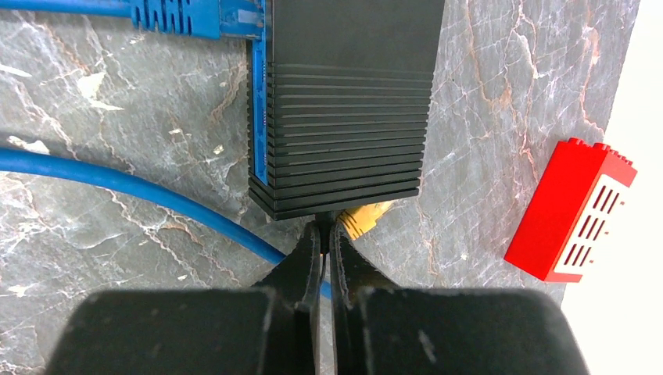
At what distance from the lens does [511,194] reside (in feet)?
0.764

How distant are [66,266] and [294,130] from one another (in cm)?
8.9

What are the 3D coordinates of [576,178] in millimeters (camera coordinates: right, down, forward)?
(167, -7, 227)

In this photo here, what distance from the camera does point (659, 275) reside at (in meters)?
0.293

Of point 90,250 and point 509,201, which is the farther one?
point 509,201

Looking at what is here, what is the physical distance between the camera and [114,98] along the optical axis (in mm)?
103

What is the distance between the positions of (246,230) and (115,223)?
1.81 inches

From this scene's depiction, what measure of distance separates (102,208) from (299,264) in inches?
2.78

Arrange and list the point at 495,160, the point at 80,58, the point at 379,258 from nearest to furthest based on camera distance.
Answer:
the point at 80,58, the point at 379,258, the point at 495,160

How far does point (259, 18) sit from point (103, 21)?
4.4 cm

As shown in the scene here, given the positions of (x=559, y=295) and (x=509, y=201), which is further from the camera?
(x=559, y=295)

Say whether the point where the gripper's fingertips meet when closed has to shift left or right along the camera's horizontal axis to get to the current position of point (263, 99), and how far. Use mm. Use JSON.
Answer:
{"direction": "left", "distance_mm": 19}

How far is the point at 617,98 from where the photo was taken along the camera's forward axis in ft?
0.861

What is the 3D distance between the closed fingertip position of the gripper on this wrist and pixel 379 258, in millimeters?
52

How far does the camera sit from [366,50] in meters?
0.108

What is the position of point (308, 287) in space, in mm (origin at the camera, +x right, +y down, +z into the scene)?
(-5, 23, 78)

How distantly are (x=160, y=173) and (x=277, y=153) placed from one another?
4.4cm

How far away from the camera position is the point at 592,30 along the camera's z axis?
21.6 cm

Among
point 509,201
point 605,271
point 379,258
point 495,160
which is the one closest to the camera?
point 379,258

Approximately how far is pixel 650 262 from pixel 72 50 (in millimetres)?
422

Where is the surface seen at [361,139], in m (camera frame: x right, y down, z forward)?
(0.011, -0.017, 0.118)

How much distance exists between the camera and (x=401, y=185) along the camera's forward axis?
132mm

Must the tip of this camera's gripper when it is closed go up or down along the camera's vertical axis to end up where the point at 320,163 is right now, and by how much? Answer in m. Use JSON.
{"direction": "up", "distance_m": 0.026}

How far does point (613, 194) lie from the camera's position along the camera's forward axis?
238 mm

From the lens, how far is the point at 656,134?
0.264 m

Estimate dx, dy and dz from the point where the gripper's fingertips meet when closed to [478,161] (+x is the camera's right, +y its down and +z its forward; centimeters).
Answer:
(9.1, -3.4, 5.3)

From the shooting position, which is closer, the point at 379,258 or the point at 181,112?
the point at 181,112
